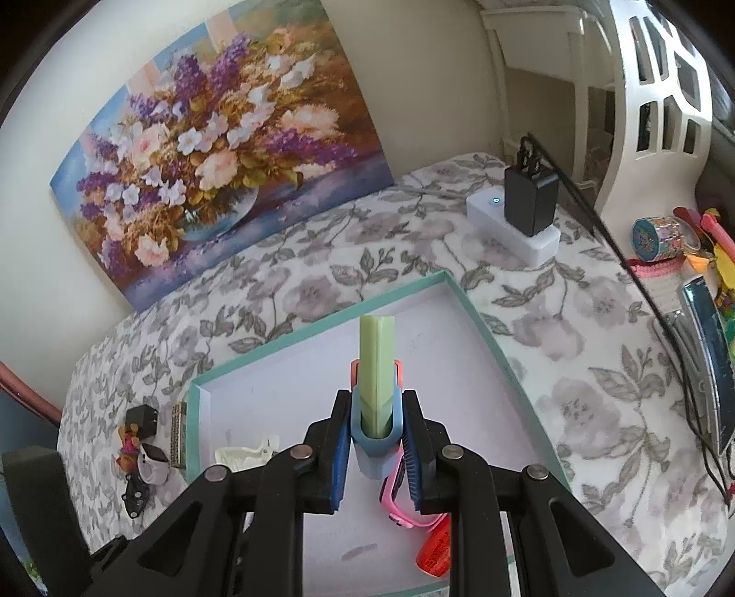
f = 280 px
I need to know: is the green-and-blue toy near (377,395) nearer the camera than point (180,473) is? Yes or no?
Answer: Yes
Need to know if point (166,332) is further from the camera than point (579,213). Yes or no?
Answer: Yes
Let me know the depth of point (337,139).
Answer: 13.6 in
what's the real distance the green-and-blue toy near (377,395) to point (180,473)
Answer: 12.0 in
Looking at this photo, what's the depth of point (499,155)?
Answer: 18.1 in
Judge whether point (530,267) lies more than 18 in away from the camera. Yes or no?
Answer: No
